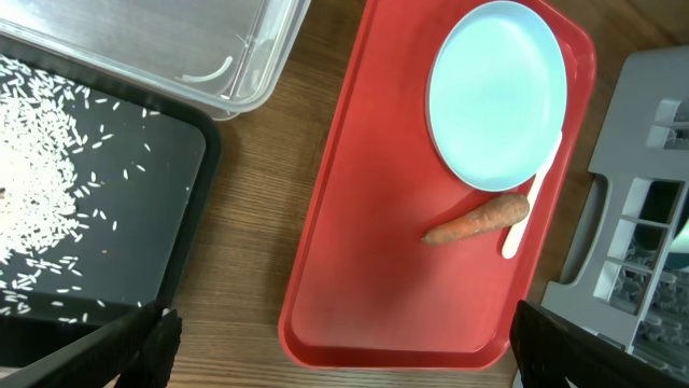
> How much deeper does the spot at pixel (507,38) sit in the image than the spot at pixel (162,95)? Report lengths in inches. Leave out the unit.
4.6
> Pick the farther one: the spot at pixel (277,233) or the spot at pixel (618,319).
spot at pixel (618,319)
> closer to camera: the spot at pixel (92,363) or the spot at pixel (28,301)?
spot at pixel (92,363)
> Tell me how far into the scene the spot at pixel (301,273) sits, measured from the camera. Report lengths in inches. Leave out the unit.
12.3
> how far away is the spot at pixel (92,363) from the spot at pixel (162,95)
Report lengths in inches. Leave out the unit.
8.6
